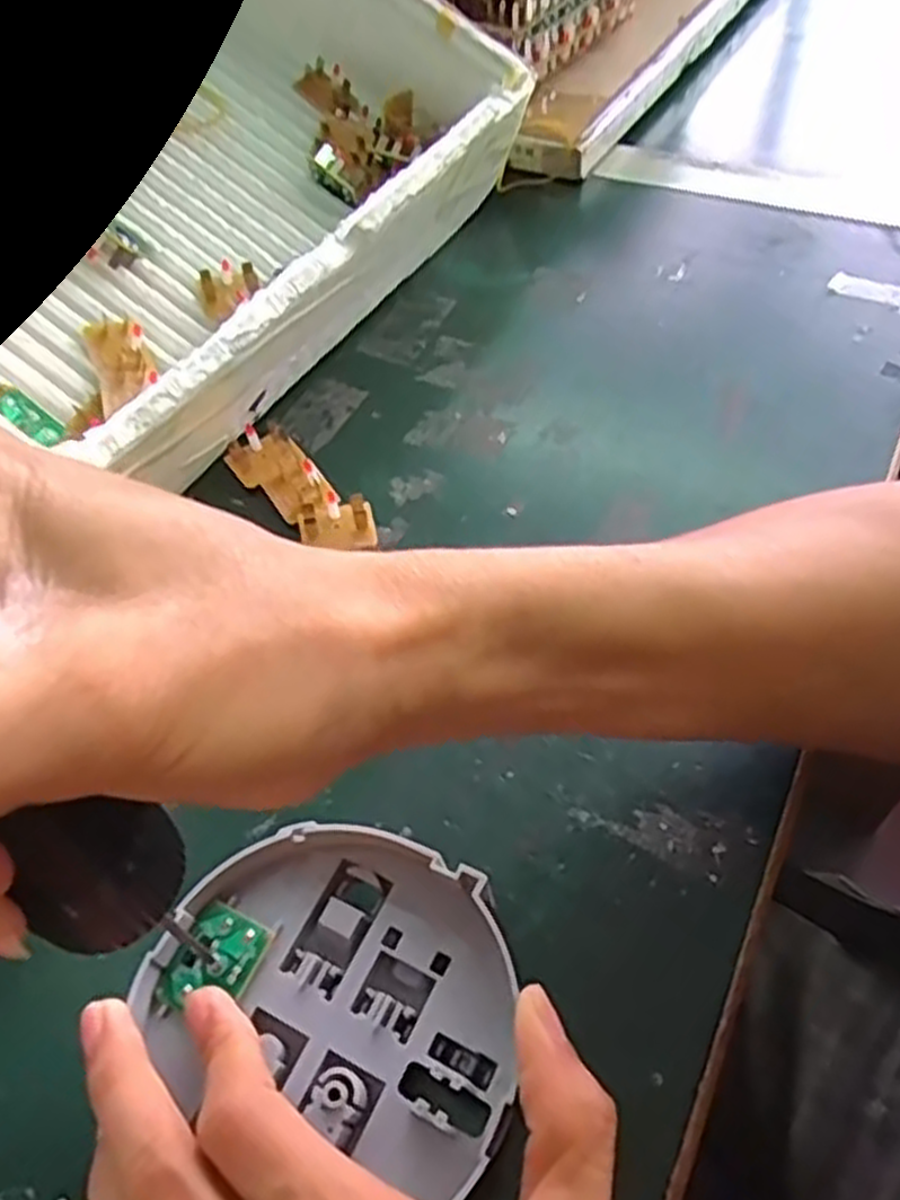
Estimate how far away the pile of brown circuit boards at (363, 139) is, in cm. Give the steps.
Endpoints: (339, 66), (340, 199)
True size ≈ 7.1 cm
Size in the image = √((340 - 339)² + (199 - 66)²) = 133 px
Focal length ≈ 880 px
Depth = focal length × true size / size in the image = 880 × 7.1 / 133 = 47.0 cm
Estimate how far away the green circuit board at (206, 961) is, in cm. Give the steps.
Endpoints: (166, 933), (273, 934)
True size ≈ 3.1 cm
Size in the image = √((273 - 166)² + (934 - 933)²) = 107 px
Depth = focal length × true size / size in the image = 880 × 3.1 / 107 = 25.5 cm
